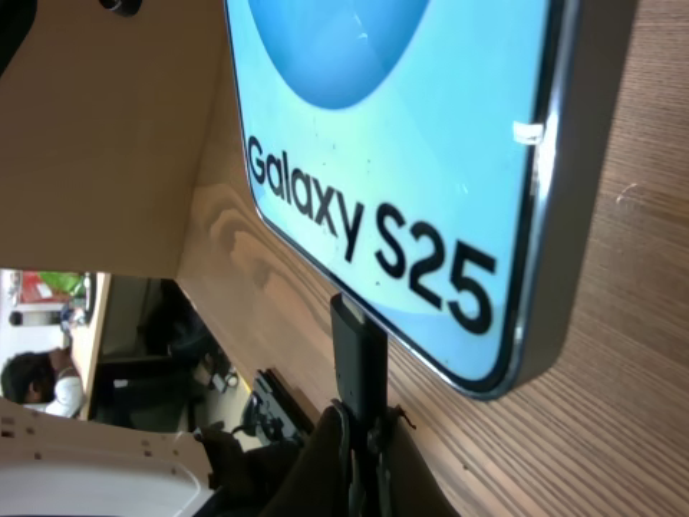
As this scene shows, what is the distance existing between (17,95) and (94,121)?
97 millimetres

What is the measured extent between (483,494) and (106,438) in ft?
0.98

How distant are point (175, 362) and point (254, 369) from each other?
204.7 centimetres

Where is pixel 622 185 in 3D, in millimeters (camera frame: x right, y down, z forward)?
(182, -47, 295)

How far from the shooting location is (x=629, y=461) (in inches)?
11.18

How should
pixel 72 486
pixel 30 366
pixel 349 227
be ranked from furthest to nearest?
pixel 30 366 > pixel 72 486 > pixel 349 227

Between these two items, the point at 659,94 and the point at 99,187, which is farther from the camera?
the point at 99,187

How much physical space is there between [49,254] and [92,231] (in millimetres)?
73

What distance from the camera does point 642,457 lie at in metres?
0.28

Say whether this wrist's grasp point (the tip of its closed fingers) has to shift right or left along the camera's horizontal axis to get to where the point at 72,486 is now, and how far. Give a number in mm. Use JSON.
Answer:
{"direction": "left", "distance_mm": 188}

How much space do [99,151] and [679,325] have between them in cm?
78.7

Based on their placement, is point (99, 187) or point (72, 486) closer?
point (72, 486)

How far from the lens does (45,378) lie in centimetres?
221.5

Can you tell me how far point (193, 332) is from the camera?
7.585ft

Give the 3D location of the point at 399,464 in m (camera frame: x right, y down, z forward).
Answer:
(0.008, 0.030, 0.067)

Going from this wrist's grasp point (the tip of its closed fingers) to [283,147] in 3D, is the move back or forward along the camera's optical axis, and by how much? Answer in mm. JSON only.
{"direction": "back", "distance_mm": 21}

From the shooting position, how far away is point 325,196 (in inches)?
2.57

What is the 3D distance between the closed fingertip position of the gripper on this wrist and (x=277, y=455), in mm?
444

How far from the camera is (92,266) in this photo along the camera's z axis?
0.82m

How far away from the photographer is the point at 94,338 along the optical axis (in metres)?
2.05

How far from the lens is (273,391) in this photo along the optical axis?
58.0cm

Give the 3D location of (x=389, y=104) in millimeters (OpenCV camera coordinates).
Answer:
(5, -16, 48)

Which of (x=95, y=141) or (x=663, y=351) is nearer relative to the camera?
(x=663, y=351)

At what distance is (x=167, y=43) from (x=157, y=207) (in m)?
0.28

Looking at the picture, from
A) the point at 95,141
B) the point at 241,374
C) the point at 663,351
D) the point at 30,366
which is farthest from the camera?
the point at 30,366

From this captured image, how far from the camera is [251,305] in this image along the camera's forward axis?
0.68 meters

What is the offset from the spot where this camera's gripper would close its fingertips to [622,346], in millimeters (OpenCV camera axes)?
(175, 22, 196)
